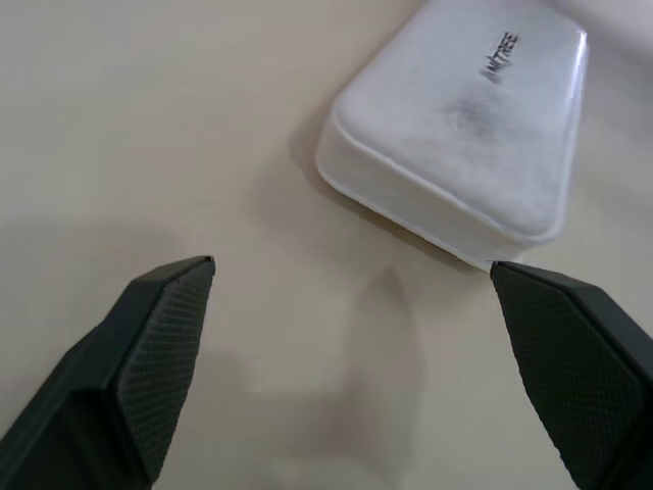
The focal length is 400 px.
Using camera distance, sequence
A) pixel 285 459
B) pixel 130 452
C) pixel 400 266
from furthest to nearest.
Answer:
pixel 400 266
pixel 285 459
pixel 130 452

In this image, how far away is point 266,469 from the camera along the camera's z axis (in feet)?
0.324

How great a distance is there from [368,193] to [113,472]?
9.9 centimetres

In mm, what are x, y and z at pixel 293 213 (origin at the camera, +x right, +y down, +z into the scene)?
(-11, -11, 137)

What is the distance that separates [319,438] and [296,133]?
0.346 ft

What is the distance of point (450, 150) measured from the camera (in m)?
0.122

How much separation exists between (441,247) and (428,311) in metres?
0.022

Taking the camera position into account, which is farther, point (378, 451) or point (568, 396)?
point (378, 451)

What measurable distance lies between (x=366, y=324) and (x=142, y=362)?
7.7cm

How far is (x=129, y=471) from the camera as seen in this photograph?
2.49 inches

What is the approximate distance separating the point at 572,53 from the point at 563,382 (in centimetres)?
16.6

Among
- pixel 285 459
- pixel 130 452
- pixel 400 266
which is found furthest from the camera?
pixel 400 266

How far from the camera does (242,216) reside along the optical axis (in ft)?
0.427

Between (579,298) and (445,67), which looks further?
(445,67)

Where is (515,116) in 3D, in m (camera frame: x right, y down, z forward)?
(0.066, -0.045, 0.139)

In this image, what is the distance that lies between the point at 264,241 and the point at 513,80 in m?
0.112

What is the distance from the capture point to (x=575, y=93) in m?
0.163

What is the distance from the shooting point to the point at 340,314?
0.413 ft

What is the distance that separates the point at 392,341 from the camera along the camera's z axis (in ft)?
0.416

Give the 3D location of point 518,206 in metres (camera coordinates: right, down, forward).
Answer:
(0.056, -0.012, 0.117)

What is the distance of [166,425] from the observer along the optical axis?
72 mm

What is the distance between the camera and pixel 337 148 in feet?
0.406

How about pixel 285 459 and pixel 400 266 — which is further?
pixel 400 266
